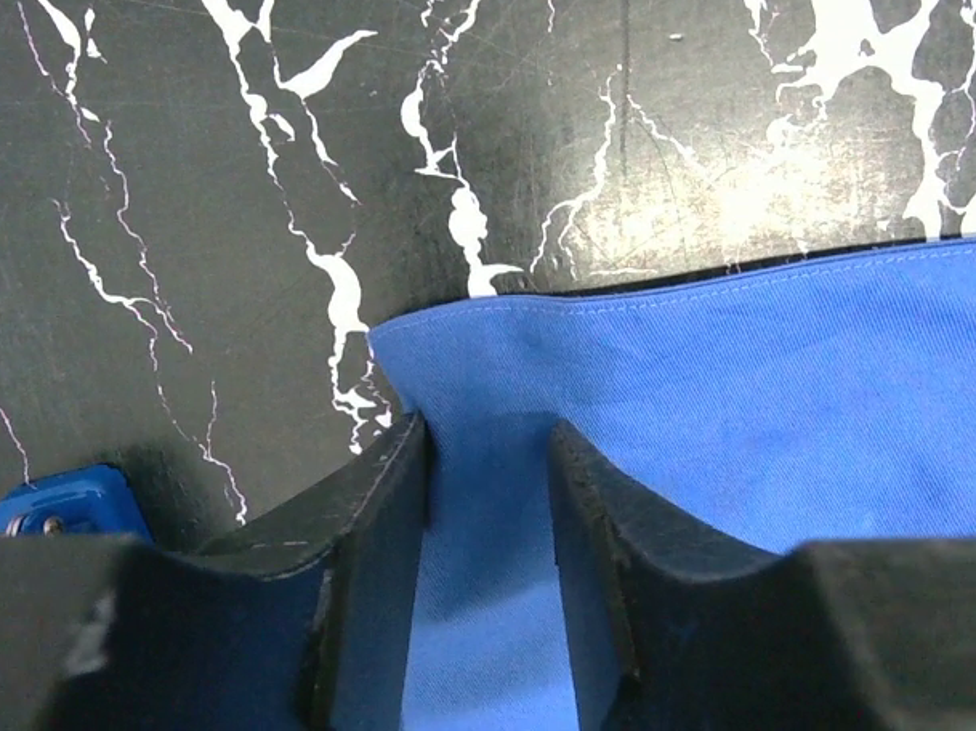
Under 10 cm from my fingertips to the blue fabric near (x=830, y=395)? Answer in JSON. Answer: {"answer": true}
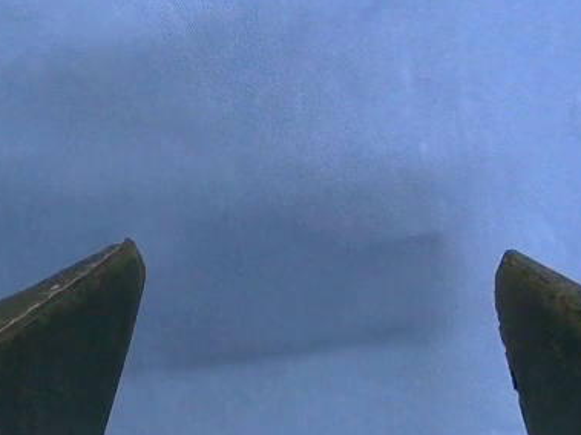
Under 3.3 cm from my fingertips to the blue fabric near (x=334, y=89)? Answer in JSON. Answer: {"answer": false}
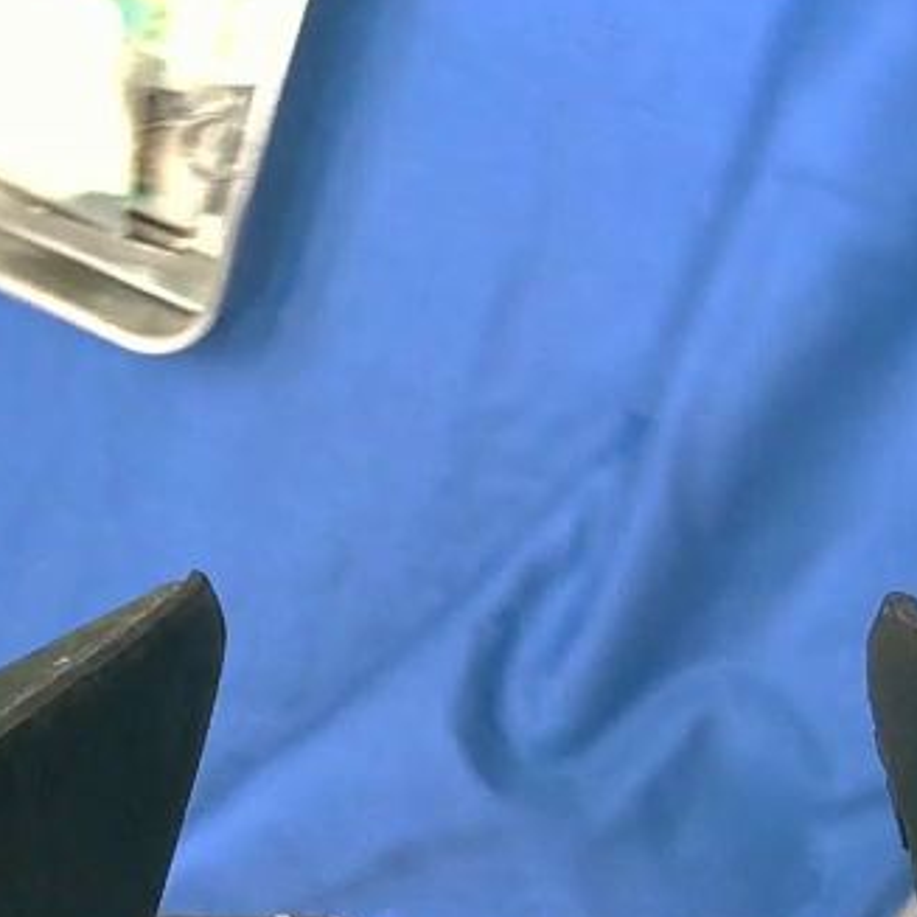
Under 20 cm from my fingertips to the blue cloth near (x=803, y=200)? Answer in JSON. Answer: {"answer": false}
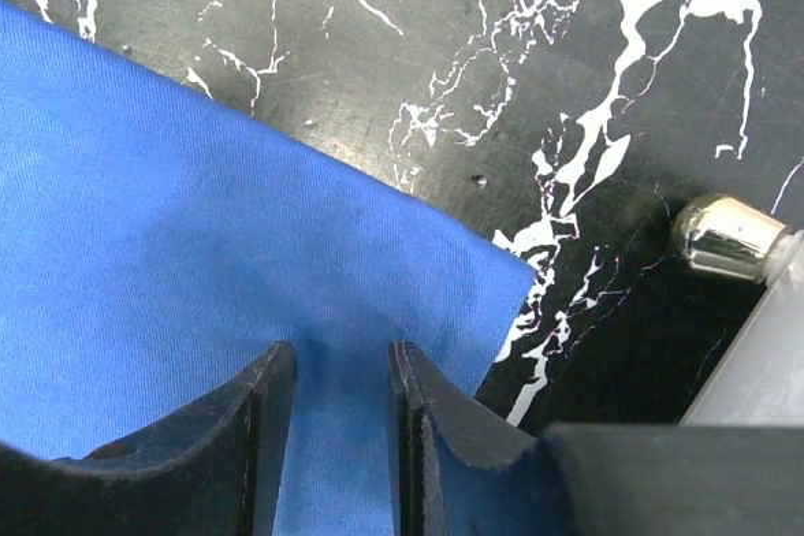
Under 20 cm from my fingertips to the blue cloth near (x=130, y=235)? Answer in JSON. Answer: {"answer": true}
